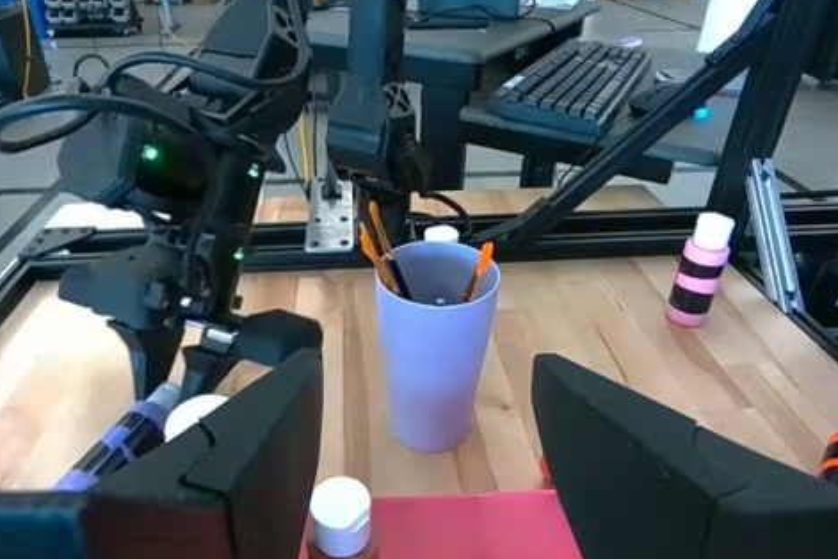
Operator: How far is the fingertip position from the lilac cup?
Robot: ~23cm
